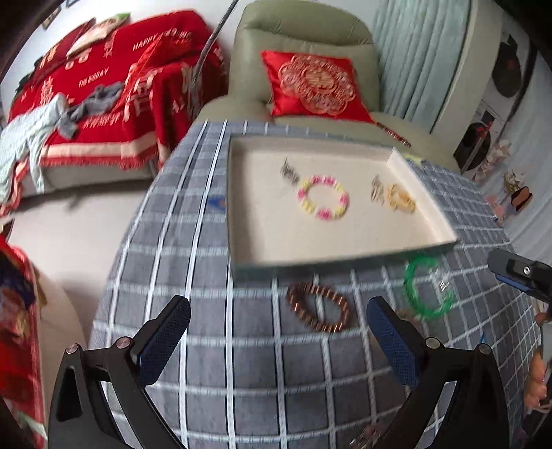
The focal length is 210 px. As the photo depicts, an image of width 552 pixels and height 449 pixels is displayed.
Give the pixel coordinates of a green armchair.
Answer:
[299, 51]

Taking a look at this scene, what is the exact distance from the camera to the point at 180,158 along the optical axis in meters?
0.28

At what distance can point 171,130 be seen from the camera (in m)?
0.63

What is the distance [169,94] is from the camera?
0.54 m

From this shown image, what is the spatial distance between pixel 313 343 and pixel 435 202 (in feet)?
0.89

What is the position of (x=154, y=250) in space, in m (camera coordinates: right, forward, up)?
(-0.127, 0.192, -0.015)

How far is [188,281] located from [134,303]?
2.37 inches

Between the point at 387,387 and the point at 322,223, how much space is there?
185 millimetres

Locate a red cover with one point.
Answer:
(115, 60)

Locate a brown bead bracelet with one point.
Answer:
[319,307]

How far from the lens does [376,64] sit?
78.4 cm

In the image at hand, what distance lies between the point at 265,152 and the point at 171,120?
1.775ft

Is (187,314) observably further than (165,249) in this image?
No

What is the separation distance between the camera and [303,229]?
22.6cm

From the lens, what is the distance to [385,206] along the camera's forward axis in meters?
0.27

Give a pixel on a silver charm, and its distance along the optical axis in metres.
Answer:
[289,172], 0.274 metres

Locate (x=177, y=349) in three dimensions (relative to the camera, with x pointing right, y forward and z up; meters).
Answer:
(-0.083, 0.144, -0.094)

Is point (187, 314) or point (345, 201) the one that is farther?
point (345, 201)

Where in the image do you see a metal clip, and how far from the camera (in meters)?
[377,188], 0.288 meters

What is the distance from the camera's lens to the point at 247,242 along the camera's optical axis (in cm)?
20.8

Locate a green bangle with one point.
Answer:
(426, 287)

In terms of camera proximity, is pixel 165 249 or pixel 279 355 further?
pixel 165 249

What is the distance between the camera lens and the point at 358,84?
0.80m
